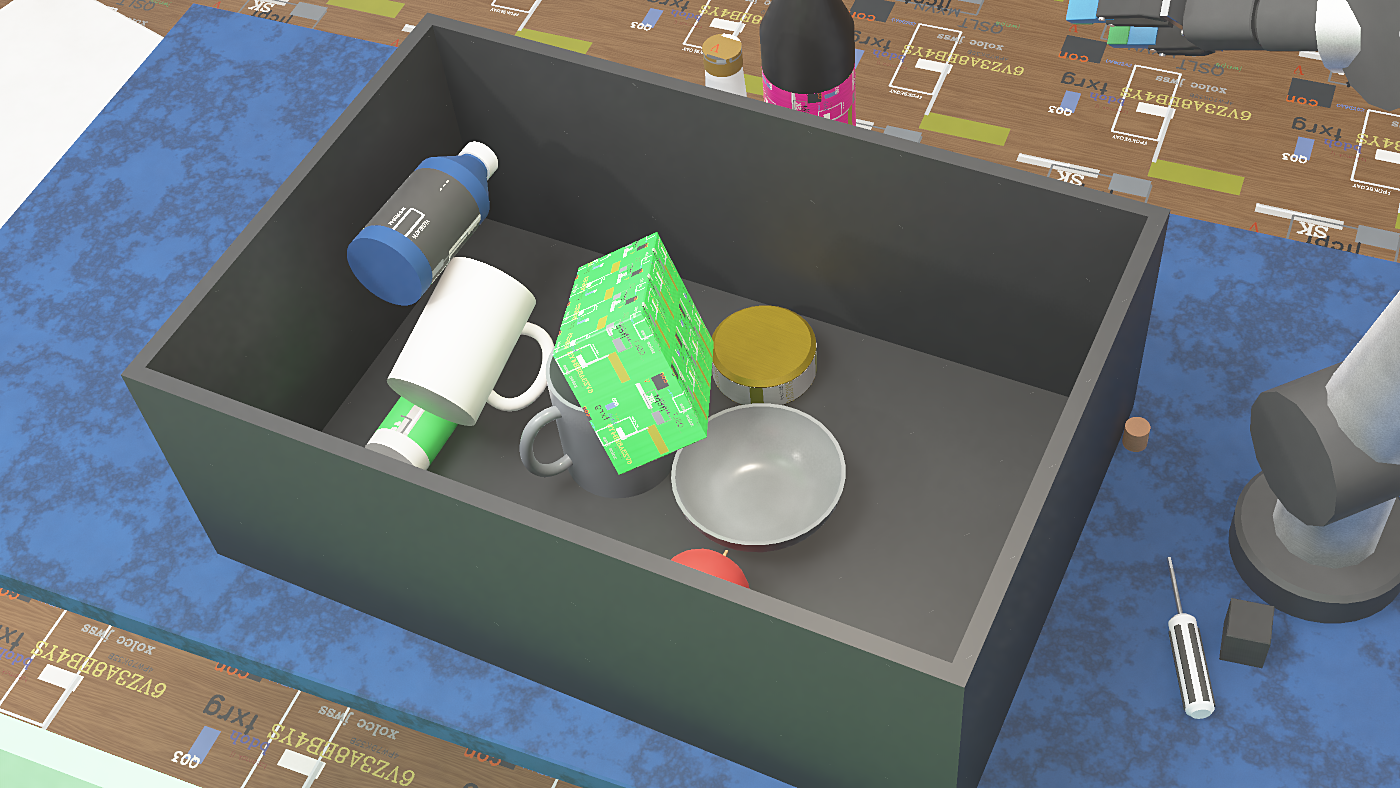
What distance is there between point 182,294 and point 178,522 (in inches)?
9.68

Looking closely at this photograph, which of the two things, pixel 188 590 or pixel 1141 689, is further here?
pixel 188 590

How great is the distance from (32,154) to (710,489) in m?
1.251

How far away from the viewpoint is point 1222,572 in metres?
1.261

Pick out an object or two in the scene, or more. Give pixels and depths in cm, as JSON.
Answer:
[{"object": "mug", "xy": [468, 344], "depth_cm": 129.3}, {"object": "box", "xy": [637, 354], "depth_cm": 109.7}]

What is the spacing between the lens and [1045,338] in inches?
52.24

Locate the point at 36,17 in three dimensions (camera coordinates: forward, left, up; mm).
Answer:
(2346, 896, 508)

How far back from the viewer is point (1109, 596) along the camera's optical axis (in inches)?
49.45

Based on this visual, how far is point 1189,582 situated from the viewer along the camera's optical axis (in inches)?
49.52

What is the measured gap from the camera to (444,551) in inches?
45.29

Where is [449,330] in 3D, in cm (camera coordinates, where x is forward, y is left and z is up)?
(129.3, 18.6, 4.7)

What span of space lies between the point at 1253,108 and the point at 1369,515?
5.505 ft

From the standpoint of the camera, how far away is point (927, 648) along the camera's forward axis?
1238mm

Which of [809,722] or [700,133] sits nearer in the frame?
[809,722]

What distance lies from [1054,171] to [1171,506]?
143.3 centimetres

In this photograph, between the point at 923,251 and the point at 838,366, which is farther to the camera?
the point at 838,366

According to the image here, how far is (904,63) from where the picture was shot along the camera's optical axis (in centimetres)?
283.4

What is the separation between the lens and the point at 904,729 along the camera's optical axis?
104.6 centimetres
